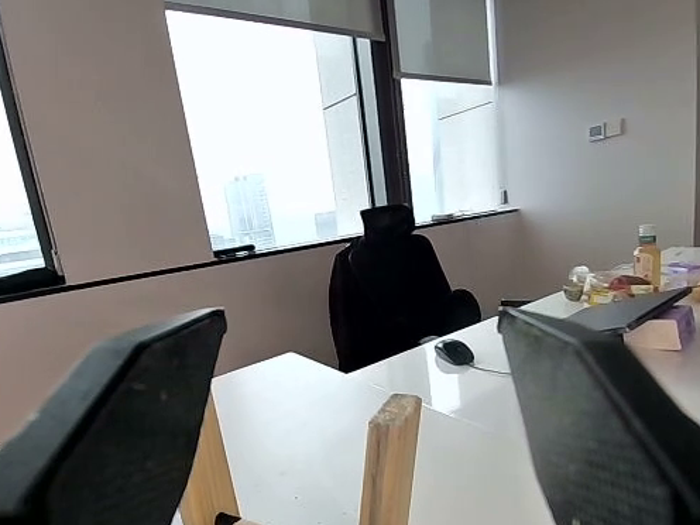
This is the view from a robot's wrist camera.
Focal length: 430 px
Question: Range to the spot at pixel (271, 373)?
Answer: Approximately 94.7 centimeters

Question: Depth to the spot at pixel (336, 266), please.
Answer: Approximately 165.7 centimeters

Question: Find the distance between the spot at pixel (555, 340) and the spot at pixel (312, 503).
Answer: Approximately 50.9 centimeters

